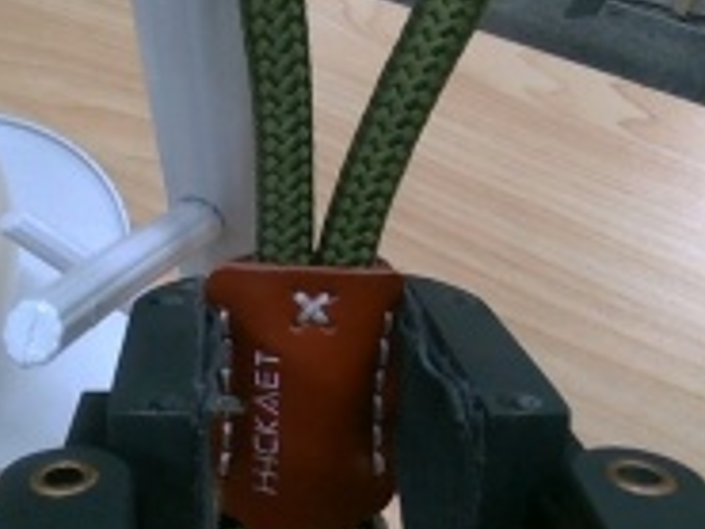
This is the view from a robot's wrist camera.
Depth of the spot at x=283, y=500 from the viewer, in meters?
0.096m.
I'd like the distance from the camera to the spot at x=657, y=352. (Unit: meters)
0.283m.
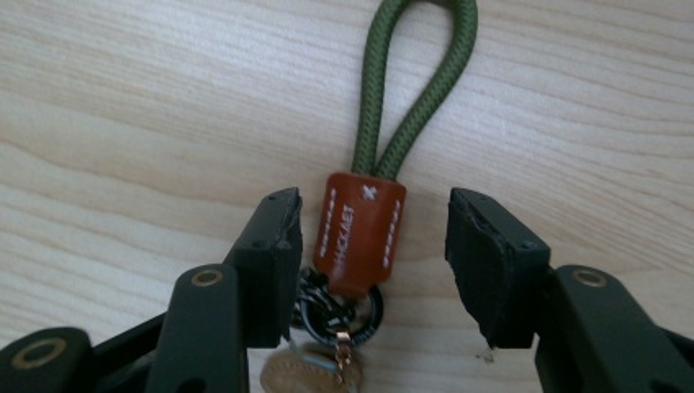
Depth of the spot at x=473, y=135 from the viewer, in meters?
0.117m.
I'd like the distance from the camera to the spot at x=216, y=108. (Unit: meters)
0.116m.
